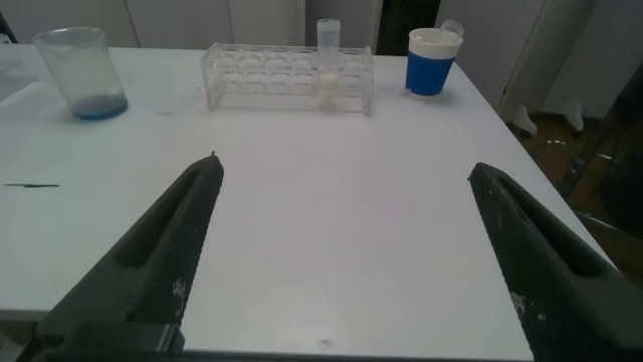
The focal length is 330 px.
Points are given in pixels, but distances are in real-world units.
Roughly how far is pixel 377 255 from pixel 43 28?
158.2cm

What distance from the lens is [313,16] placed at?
49.15 inches

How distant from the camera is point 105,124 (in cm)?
44.9

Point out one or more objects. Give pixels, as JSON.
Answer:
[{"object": "beaker", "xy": [82, 70]}]

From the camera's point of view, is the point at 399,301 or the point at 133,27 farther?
the point at 133,27

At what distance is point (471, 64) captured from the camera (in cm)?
153.7

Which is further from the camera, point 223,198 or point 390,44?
point 390,44

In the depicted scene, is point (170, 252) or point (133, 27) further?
point (133, 27)

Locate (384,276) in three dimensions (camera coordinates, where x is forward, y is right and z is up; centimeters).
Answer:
(27.9, 5.6, -7.8)

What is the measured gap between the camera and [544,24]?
136.3 cm

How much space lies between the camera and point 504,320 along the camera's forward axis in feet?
0.828

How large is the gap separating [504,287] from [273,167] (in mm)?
261

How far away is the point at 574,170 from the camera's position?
1036 mm

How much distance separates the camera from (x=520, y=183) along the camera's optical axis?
1.222ft

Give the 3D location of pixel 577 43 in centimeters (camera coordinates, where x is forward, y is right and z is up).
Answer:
(161.5, 129.1, 70.4)

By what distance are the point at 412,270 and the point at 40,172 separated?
0.419 metres

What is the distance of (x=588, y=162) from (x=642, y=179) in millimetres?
409

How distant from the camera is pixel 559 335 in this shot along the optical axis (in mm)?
72
